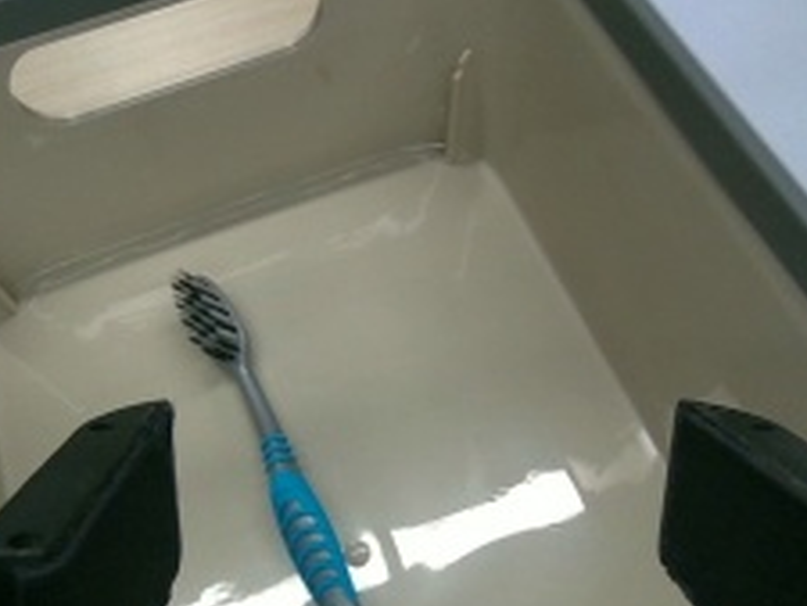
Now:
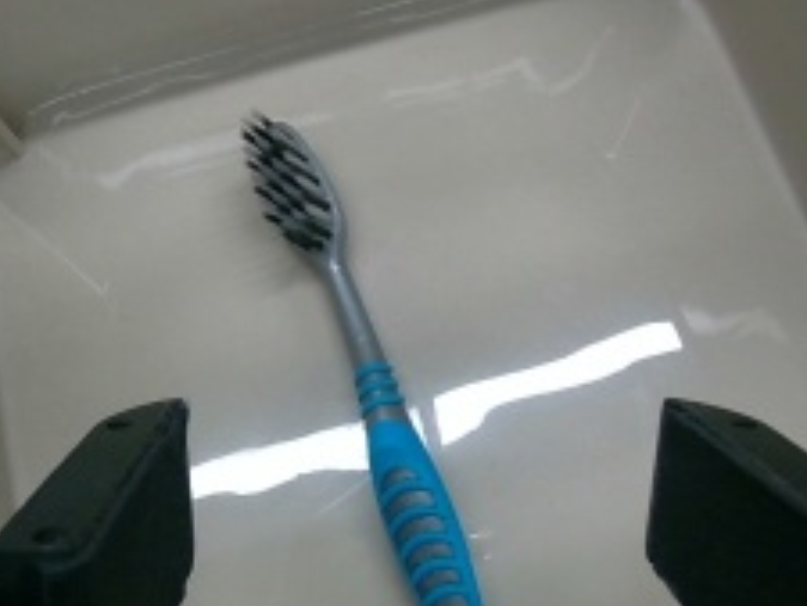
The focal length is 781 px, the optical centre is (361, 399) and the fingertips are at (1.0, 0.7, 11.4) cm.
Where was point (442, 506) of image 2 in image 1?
[323, 525]
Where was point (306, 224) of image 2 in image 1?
[218, 341]
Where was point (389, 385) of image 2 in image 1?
[284, 449]
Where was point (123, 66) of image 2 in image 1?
[90, 245]
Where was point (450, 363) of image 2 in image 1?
[336, 445]
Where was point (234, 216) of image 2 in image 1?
[171, 343]
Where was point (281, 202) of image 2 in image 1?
[200, 328]
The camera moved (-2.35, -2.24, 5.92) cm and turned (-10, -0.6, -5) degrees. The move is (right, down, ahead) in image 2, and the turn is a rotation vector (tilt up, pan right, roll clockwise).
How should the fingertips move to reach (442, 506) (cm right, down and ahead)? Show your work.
Same point in image 1: (323, 525)
Lens distortion: small
With the camera's turn undone = (323, 525) rotated by (10, 0.6, 5) degrees = (327, 384)
Disparity in y = 384 - 506 = -122 px
Pixels from centre = 384 - 399 = -15 px
Depth = (focal length × move down - pixels from centre × move ahead) / disparity = (781 × (-2.24) - (-15) × 5.92) / (-122) = (-1749.44 - (-88.8)) / (-122) = -1660.64 / (-122) = 13.6 cm
Right of the camera = (x - centre x) × depth / focal length = (442 - 361) × 13.6 / 781 = 1.4 cm
Down from the camera = (y - centre y) × depth / focal length = (506 - 399) × 13.6 / 781 = 1.9 cm
From the fingertips = (right, down, depth) - fingertips = (1.4, 1.9, 13.6) - (1.0, 0.7, 11.4) = (0.4, 1.2, 2.2) cm
Between the fingers? no
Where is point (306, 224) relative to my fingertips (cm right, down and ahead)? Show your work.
Same point in image 1: (218, 341)
Lens distortion: small
With the camera's turn undone = (218, 341) rotated by (10, 0.6, 5) degrees = (234, 189)
Disparity in x = 234 - 306 = -72 px
Pixels from centre = 234 - 361 = -127 px
Depth = (focal length × move right - pixels from centre × move ahead) / disparity = (781 × (-2.35) - (-127) × 5.92) / (-72) = (-1835.35 - (-751.84)) / (-72) = -1083.51 / (-72) = 15.0 cm
Right of the camera = (x - centre x) × depth / focal length = (306 - 361) × 15.0 / 781 = -1.1 cm
Down from the camera = (y - centre y) × depth / focal length = (224 - 399) × 15.0 / 781 = -3.4 cm
From the fingertips = (right, down, depth) - fingertips = (-1.1, -3.4, 15.0) - (1.0, 0.7, 11.4) = (-2.1, -4.1, 3.6) cm
Between the fingers? no
